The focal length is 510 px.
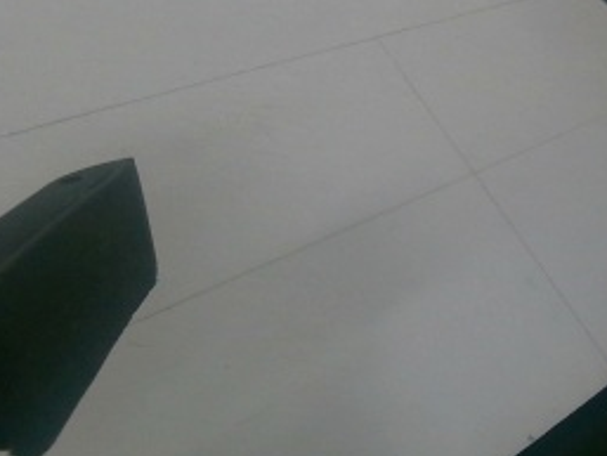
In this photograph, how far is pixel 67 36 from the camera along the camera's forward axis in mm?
244

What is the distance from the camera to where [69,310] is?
0.230 feet

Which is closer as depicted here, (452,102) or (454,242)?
(454,242)

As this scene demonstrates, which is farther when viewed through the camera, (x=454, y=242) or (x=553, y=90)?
(x=553, y=90)

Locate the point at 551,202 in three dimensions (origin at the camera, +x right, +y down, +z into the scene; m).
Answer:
(0.120, -0.013, 0.234)

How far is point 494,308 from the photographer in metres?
0.206

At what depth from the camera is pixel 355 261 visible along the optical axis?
0.209 m

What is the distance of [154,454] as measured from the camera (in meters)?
0.170

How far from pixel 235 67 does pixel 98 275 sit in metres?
0.191

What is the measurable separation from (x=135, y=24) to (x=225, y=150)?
8.1 centimetres

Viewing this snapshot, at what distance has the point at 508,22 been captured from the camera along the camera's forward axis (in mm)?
289

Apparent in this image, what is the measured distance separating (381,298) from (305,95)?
10.5 cm

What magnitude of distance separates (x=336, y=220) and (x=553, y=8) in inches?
8.37

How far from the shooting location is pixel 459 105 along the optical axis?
25.4 cm

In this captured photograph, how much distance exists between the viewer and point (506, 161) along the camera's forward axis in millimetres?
242

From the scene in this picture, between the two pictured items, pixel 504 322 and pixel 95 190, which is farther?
pixel 504 322

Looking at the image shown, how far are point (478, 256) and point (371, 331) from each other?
2.37 inches

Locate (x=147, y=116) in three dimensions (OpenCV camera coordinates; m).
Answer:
(-0.065, -0.047, 0.229)

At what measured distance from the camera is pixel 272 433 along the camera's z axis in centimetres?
17.6

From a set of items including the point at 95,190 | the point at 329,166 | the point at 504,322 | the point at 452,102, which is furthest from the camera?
the point at 452,102

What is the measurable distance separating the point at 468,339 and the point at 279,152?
0.370ft

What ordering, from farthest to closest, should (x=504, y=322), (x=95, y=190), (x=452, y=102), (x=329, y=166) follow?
(x=452, y=102) → (x=329, y=166) → (x=504, y=322) → (x=95, y=190)

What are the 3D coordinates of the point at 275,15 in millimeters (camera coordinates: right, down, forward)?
(-14, -109, 267)
